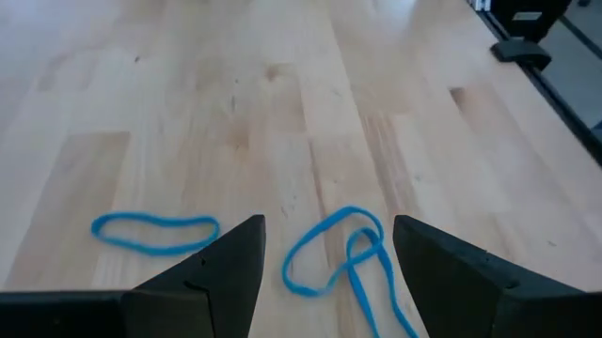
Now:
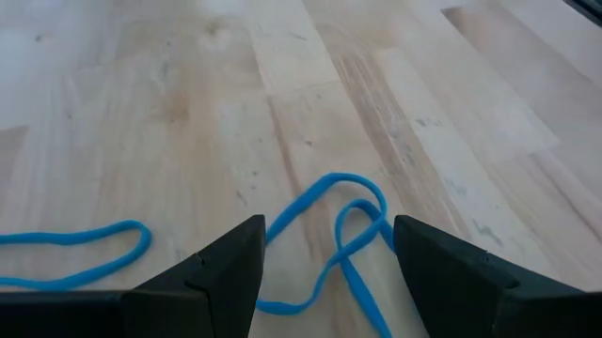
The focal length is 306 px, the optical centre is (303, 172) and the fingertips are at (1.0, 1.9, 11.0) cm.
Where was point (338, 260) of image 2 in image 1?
[346, 267]
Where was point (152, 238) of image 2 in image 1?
[220, 231]
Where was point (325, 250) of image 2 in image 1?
[338, 258]
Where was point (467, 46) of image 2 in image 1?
[463, 122]
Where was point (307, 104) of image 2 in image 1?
[337, 150]
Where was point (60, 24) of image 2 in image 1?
[154, 49]
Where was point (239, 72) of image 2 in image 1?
[289, 115]
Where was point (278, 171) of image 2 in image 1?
[312, 198]
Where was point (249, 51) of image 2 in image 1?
[298, 98]
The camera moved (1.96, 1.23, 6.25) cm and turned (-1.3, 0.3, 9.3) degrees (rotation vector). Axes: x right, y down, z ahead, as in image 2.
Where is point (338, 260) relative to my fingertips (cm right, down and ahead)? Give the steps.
Same point in image 1: (346, 267)
Lens distortion: small, but the parallax is too slight for a reliable depth
Depth by eye ≈ 12.5 cm
Right of the camera = (x - centre x) × depth / focal length = (338 - 303) × 12.5 / 306 = 1.4 cm
Down from the camera = (y - centre y) × depth / focal length = (260 - 172) × 12.5 / 306 = 3.6 cm
From the fingertips = (right, down, depth) - fingertips = (1.4, 3.6, 12.5) - (1.0, 1.9, 11.0) = (0.4, 1.7, 1.5) cm
Is that point where the fingertips would close? no
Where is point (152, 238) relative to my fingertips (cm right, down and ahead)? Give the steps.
Same point in image 1: (220, 231)
Lens distortion: small
With the camera's turn undone = (220, 231) rotated by (1.3, -0.3, -9.3) degrees = (229, 237)
Parallax in x = 229 - 152 = 77 px
Pixels from centre = 229 - 303 = -74 px
Depth = (focal length × move right - pixels from centre × move ahead) / parallax = (306 × 1.96 - (-74) × 6.25) / 77 = (599.76 - (-462.5)) / 77 = 1062.26 / 77 = 13.8 cm
Right of the camera = (x - centre x) × depth / focal length = (152 - 303) × 13.8 / 306 = -6.8 cm
Down from the camera = (y - centre y) × depth / focal length = (238 - 172) × 13.8 / 306 = 3.0 cm
From the fingertips = (right, down, depth) - fingertips = (-6.8, 3.0, 13.8) - (1.0, 1.9, 11.0) = (-7.8, 1.1, 2.8) cm
Is that point where the fingertips would close? no
